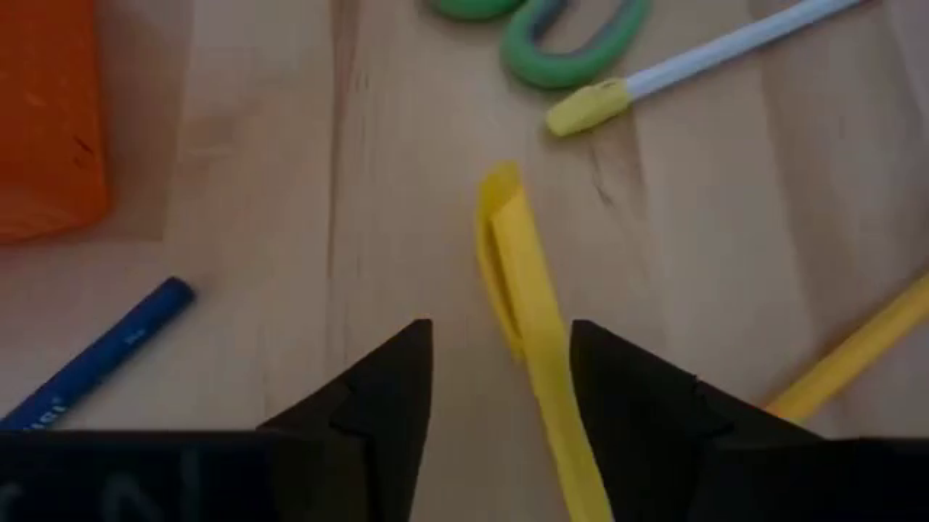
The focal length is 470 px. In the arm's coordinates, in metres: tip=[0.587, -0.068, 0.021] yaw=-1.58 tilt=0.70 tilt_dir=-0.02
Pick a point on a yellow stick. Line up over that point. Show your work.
Yellow stick: pixel (857, 354)
Where the gripper would land: (505, 357)
Offset right in the picture: about 0.094 m
Offset up in the picture: about 0.000 m
Picture right, in the arm's axes = (cos(yaw), sin(yaw)) = (cos(-1.58), sin(-1.58)) = (-0.009, -1.000)
Picture up, in the arm's axes = (-sin(yaw), cos(yaw)) = (1.000, -0.009)
Move = offset right * picture right + offset up * picture up = 0.094 * (-0.009, -1.000) + 0.000 * (1.000, -0.009) = (-0.001, -0.094) m
Target = tip + move = (0.587, -0.068) + (-0.001, -0.094) = (0.586, -0.162) m
Distance to move = sqrt((-0.001)^2 + (-0.094)^2) = 0.094 m
Lined up before moving (within 0.02 m)? 0.094 >= 0.02, so no
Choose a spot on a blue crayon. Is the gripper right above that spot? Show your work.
Blue crayon: pixel (79, 377)
Where the gripper would land: (505, 357)
Offset right in the picture: about -0.107 m
Offset up in the picture: about -0.006 m
Picture right, in the arm's axes = (cos(yaw), sin(yaw)) = (cos(-1.58), sin(-1.58)) = (-0.009, -1.000)
Picture up, in the arm's axes = (-sin(yaw), cos(yaw)) = (1.000, -0.009)
Move = offset right * picture right + offset up * picture up = -0.107 * (-0.009, -1.000) + (-0.006) * (1.000, -0.009) = (-0.005, 0.107) m
Target = tip + move = (0.587, -0.068) + (-0.005, 0.107) = (0.582, 0.039) m
Distance to move = sqrt((-0.005)^2 + 0.107^2) = 0.107 m
Lined up (within 0.02 m)? 0.107 >= 0.02, so no
